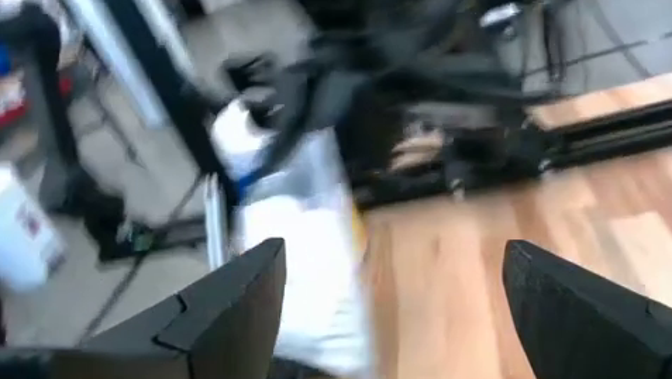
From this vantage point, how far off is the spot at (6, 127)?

4023 mm

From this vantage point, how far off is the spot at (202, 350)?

63 mm

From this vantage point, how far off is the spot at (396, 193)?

607 mm

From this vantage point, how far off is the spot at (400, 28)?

245 mm

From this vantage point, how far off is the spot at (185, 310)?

71 mm

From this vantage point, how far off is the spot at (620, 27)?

2785 mm

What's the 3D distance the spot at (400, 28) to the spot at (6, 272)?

3113 mm

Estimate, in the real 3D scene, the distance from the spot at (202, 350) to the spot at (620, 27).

3435 mm

